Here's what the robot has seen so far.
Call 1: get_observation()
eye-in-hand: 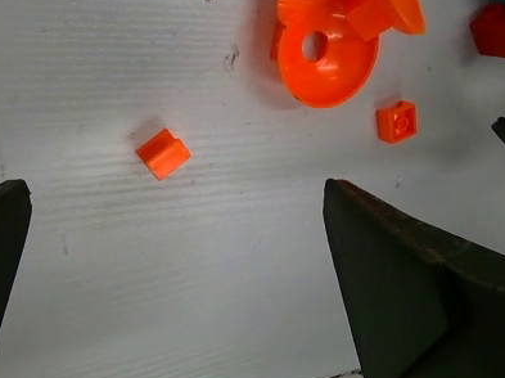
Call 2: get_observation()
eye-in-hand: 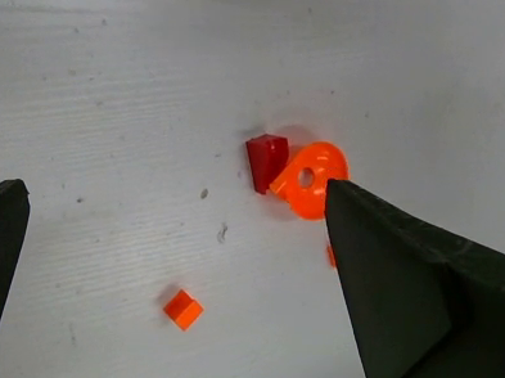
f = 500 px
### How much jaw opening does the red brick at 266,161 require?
0.021 m

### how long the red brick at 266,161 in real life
0.034 m

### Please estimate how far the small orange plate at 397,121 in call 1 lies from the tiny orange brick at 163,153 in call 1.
0.120 m

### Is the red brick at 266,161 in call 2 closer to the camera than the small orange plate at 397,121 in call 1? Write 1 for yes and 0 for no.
0

